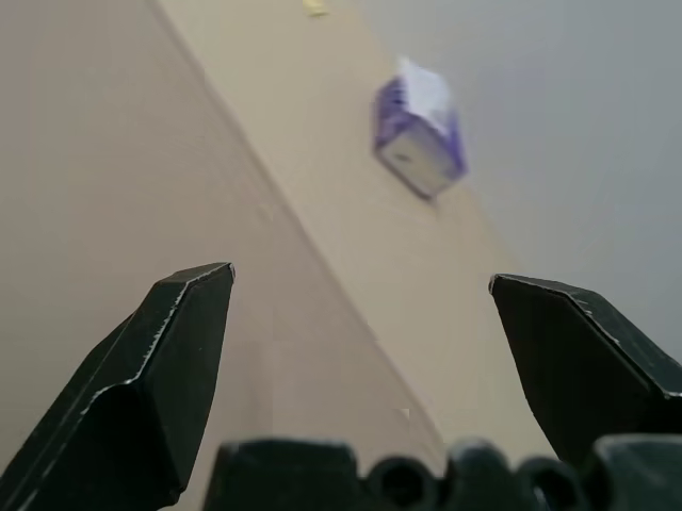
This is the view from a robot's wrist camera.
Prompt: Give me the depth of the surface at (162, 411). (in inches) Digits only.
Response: 2.4

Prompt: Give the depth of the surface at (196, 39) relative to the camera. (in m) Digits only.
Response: 0.293

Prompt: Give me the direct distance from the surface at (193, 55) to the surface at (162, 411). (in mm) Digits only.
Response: 282

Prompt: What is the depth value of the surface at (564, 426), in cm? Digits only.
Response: 7.3

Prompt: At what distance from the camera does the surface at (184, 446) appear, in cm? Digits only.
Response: 6.8

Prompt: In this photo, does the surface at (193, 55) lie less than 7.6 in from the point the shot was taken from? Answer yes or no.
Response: no

